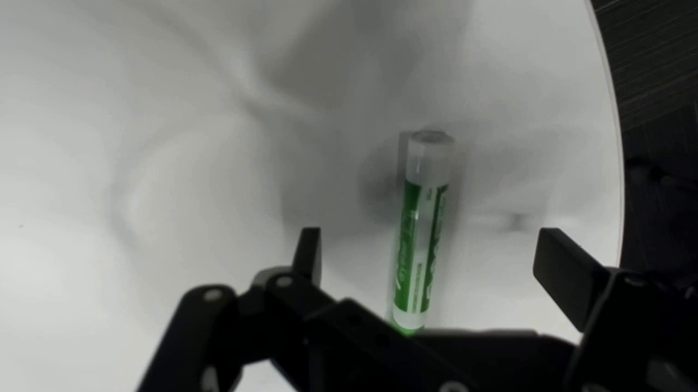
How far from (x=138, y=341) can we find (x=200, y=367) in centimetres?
15.8

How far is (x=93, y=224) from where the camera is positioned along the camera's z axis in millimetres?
183

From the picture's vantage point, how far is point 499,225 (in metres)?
0.180

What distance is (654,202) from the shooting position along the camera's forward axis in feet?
3.238

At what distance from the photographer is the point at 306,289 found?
0.368 ft

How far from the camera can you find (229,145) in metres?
0.165

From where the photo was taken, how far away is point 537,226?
0.592ft

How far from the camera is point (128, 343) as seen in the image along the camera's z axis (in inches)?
8.38

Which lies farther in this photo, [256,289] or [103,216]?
[103,216]

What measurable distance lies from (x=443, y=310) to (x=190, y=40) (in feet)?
0.541

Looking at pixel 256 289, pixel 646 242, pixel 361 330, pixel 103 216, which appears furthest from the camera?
pixel 646 242

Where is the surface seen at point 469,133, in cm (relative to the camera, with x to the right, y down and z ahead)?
(4.7, -2.6, 16.1)

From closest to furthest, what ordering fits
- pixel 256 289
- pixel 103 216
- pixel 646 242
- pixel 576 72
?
pixel 256 289 < pixel 576 72 < pixel 103 216 < pixel 646 242

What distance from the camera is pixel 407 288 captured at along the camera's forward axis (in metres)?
0.177

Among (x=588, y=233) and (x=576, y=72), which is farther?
(x=588, y=233)

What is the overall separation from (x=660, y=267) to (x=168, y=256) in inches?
49.99

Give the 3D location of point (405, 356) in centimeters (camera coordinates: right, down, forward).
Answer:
(1.0, 3.1, 7.8)

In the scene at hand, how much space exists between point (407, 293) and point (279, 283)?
82 millimetres

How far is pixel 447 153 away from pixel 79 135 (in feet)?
0.494

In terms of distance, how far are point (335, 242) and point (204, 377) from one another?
107 mm

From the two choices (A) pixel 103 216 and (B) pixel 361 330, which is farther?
(A) pixel 103 216

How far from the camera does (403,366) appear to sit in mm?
75

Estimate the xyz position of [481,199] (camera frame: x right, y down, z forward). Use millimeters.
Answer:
(56, 1, 174)
